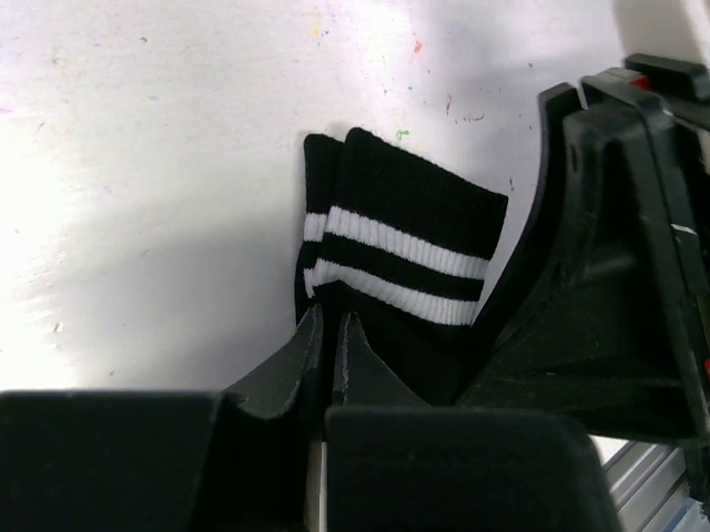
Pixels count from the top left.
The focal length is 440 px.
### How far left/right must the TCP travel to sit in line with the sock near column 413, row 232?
Right: 2.8 centimeters.

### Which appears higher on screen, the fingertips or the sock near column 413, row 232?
The sock near column 413, row 232.

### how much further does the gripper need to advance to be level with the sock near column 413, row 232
Approximately 3.2 centimeters.

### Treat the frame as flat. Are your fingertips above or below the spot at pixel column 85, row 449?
Above.

